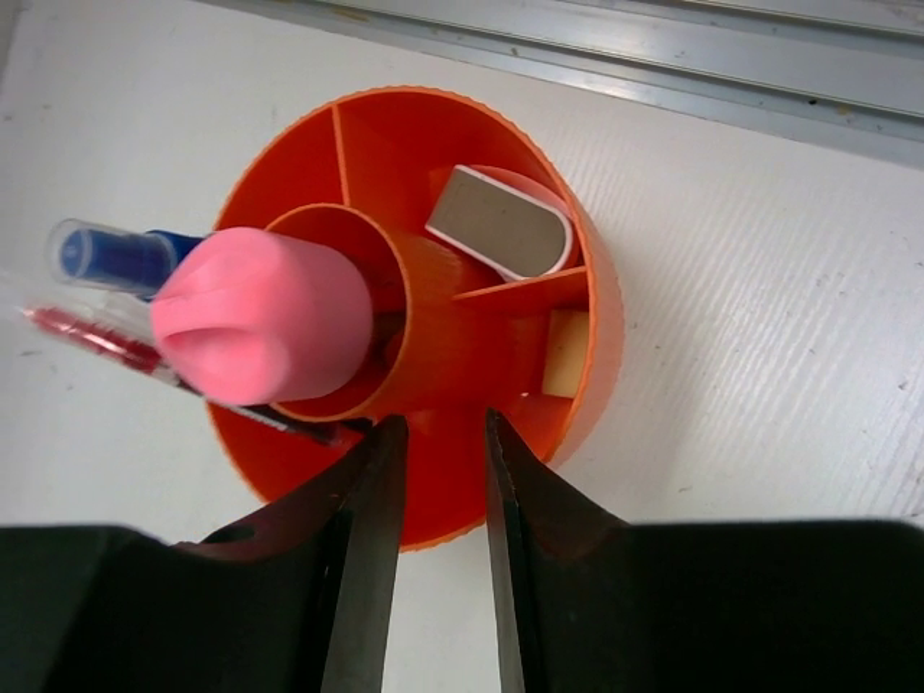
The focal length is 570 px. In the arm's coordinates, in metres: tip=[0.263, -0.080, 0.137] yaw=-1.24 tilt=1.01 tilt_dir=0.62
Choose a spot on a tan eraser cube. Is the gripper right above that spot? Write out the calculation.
Tan eraser cube: at (566, 351)
Spot straight below the gripper: (535, 413)
Gap right in the image ≈ 0.012 m
Gap up in the image ≈ 0.023 m
Image right, in the arm's axes = (cos(yaw), sin(yaw)) = (cos(-1.24), sin(-1.24)) = (0.325, -0.946)
Image up, in the arm's axes = (-sin(yaw), cos(yaw)) = (0.946, 0.325)
Move = gap right × image right + gap up × image up = 0.012 × (0.325, -0.946) + 0.023 × (0.946, 0.325) = (0.026, -0.004) m
Goal = tip + move = (0.263, -0.080) + (0.026, -0.004) = (0.289, -0.084) m
Distance to move = √(0.026² + (-0.004)²) = 0.026 m
Lined up (within 0.02 m)? 0.026 ≥ 0.02, so no
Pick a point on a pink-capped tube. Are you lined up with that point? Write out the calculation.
Pink-capped tube: at (262, 322)
Spot straight below the gripper: (535, 413)
Gap right in the image ≈ -0.022 m
Gap up in the image ≈ 0.023 m
Image right, in the arm's axes = (cos(yaw), sin(yaw)) = (cos(-1.24), sin(-1.24)) = (0.325, -0.946)
Image up, in the arm's axes = (-sin(yaw), cos(yaw)) = (0.946, 0.325)
Move = gap right × image right + gap up × image up = -0.022 × (0.325, -0.946) + 0.023 × (0.946, 0.325) = (0.015, 0.028) m
Goal = tip + move = (0.263, -0.080) + (0.015, 0.028) = (0.278, -0.052) m
Distance to move = √(0.015² + 0.028²) = 0.032 m
Lined up (within 0.02 m)? 0.032 ≥ 0.02, so no
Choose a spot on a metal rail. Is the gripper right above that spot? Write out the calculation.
Metal rail: at (650, 59)
Spot straight below the gripper: (535, 413)
Gap right in the image ≈ 0.041 m
Gap up in the image ≈ 0.160 m
Image right, in the arm's axes = (cos(yaw), sin(yaw)) = (cos(-1.24), sin(-1.24)) = (0.325, -0.946)
Image up, in the arm's axes = (-sin(yaw), cos(yaw)) = (0.946, 0.325)
Move = gap right × image right + gap up × image up = 0.041 × (0.325, -0.946) + 0.160 × (0.946, 0.325) = (0.165, 0.013) m
Goal = tip + move = (0.263, -0.080) + (0.165, 0.013) = (0.428, -0.067) m
Distance to move = √(0.165² + 0.013²) = 0.166 m
Lined up (within 0.02 m)? 0.166 ≥ 0.02, so no
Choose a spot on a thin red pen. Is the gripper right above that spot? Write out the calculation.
Thin red pen: at (87, 337)
Spot straight below the gripper: (535, 413)
Gap right in the image ≈ -0.116 m
Gap up in the image ≈ 0.027 m
Image right, in the arm's axes = (cos(yaw), sin(yaw)) = (cos(-1.24), sin(-1.24)) = (0.325, -0.946)
Image up, in the arm's axes = (-sin(yaw), cos(yaw)) = (0.946, 0.325)
Move = gap right × image right + gap up × image up = -0.116 × (0.325, -0.946) + 0.027 × (0.946, 0.325) = (-0.012, 0.119) m
Goal = tip + move = (0.263, -0.080) + (-0.012, 0.119) = (0.251, 0.039) m
Distance to move = √((-0.012)² + 0.119²) = 0.120 m
Lined up (within 0.02 m)? 0.120 ≥ 0.02, so no
